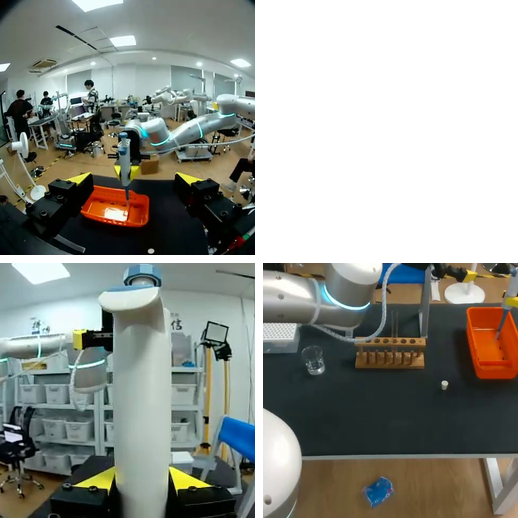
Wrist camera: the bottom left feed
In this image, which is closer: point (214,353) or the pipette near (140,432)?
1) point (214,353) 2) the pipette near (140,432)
2)
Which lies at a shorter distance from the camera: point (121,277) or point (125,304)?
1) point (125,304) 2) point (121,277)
1)
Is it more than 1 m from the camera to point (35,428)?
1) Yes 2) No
1)
